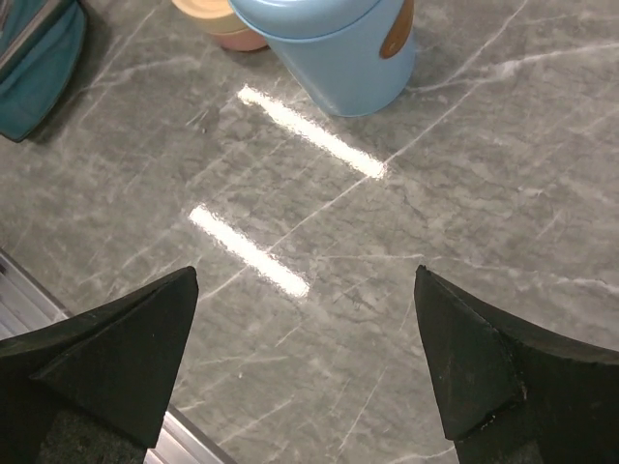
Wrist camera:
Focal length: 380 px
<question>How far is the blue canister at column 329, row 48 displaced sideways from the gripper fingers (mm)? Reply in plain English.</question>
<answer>For the blue canister at column 329, row 48: 12 millimetres to the right.</answer>
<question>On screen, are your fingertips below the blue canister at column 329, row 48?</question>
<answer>Yes.</answer>
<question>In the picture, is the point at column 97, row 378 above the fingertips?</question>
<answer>No.</answer>
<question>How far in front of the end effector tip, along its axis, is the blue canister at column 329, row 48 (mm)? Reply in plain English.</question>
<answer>Roughly 142 millimetres ahead of the tips.</answer>
